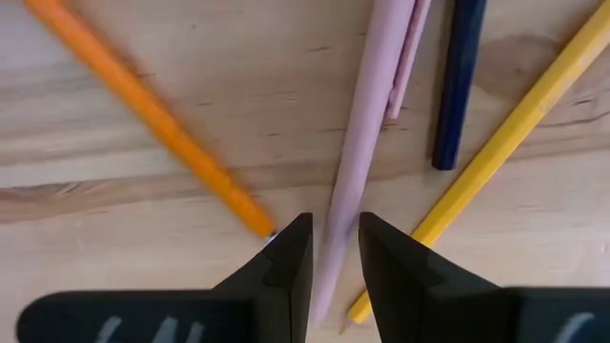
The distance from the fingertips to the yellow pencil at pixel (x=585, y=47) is 83 millimetres.
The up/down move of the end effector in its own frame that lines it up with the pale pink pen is 65 millimetres up.
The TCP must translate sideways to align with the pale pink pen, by 11 millimetres to the right.
